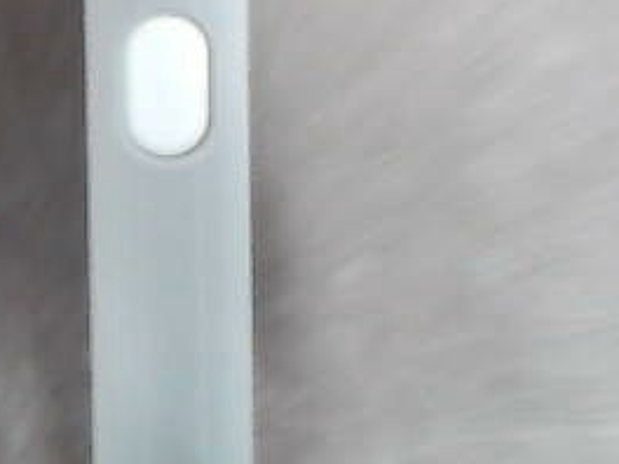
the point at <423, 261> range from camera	22.5 cm.
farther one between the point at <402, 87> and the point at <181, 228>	The point at <402, 87>.
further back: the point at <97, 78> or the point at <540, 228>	The point at <540, 228>.
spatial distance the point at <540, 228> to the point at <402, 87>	4.1 cm.
